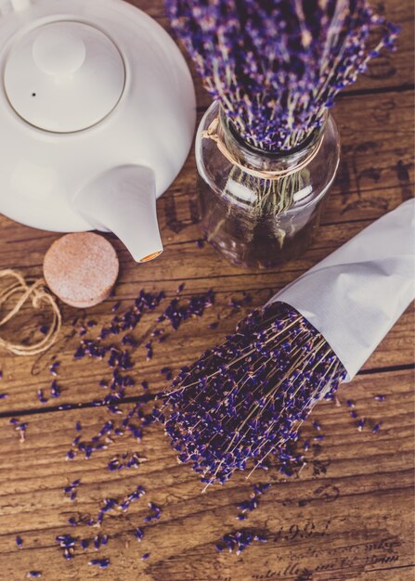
How much is the distance from the round pink soap located at (81, 268) to the teapot spout located at (124, 208)? My estimate is 0.120 metres.
Between the teapot spout and the round pink soap, which is further from where the shot was taken? The round pink soap, I'd say.
How wide does the hand have to open to take the teapot lid? The teapot lid: about 0.069 metres.
Between the teapot lid located at (64, 76) and the glass jar located at (261, 191), what's the distance? Close to 0.137 metres.
